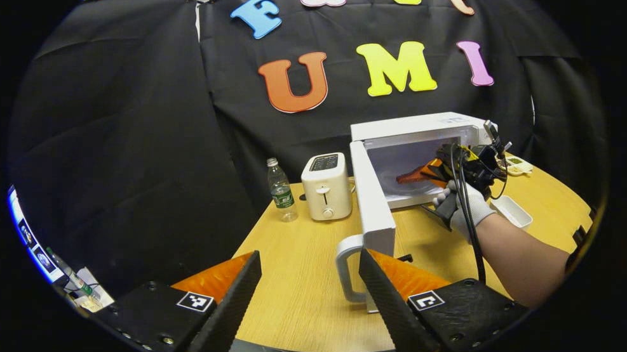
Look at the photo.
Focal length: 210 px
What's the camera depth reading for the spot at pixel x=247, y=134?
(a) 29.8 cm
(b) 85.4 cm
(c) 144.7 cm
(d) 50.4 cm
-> (b)
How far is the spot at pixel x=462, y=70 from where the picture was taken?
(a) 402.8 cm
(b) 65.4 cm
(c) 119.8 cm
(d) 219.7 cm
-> (b)
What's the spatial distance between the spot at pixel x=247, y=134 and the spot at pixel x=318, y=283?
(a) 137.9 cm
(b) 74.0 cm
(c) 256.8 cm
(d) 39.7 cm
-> (b)
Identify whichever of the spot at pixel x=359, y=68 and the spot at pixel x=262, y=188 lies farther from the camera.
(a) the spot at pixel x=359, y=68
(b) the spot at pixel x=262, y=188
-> (b)
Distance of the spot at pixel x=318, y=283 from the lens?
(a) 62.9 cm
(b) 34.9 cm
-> (b)
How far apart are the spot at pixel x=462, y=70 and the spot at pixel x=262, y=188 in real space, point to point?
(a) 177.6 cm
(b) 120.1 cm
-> (b)
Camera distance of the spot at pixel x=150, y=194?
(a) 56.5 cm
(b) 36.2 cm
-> (a)
